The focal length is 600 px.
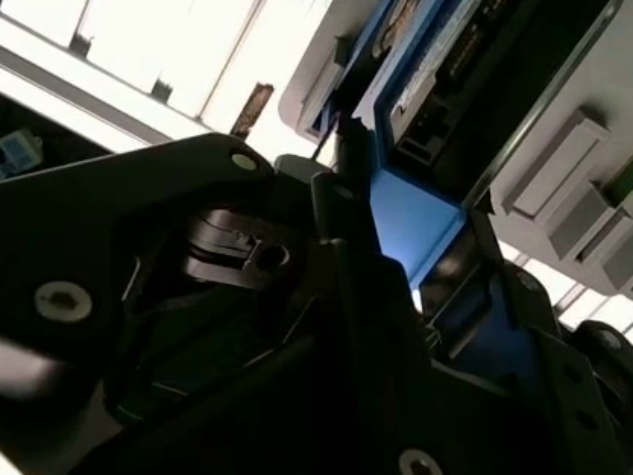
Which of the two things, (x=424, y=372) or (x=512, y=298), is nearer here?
(x=424, y=372)

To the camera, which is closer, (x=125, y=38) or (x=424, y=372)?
(x=424, y=372)

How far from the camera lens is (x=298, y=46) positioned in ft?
0.87

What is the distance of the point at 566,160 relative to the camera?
0.876 ft

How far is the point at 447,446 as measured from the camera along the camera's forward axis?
0.07 m

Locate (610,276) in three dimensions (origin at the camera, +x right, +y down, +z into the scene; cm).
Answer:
(14.8, 2.0, 29.2)

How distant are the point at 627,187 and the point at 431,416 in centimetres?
24.8

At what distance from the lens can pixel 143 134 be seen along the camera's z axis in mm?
293

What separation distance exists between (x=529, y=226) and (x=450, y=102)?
18.5cm

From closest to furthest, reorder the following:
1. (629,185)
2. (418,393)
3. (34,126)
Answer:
1. (418,393)
2. (629,185)
3. (34,126)

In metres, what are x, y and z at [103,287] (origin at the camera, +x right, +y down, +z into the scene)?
(-0.025, 0.006, 0.073)

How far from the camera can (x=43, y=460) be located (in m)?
0.06

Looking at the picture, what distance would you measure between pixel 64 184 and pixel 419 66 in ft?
0.27

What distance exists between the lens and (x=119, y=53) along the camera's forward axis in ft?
0.90

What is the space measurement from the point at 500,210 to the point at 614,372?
7.48 inches

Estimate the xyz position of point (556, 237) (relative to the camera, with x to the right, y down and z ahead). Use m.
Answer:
(0.117, 0.000, 0.286)

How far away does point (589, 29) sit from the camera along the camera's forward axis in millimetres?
112

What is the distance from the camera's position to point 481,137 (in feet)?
0.41

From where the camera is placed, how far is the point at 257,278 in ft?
0.36

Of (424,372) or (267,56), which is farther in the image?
(267,56)

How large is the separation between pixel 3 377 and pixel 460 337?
8.1cm

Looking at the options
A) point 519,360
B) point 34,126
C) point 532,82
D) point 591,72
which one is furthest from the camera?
point 34,126

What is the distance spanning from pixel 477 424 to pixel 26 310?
0.187 feet
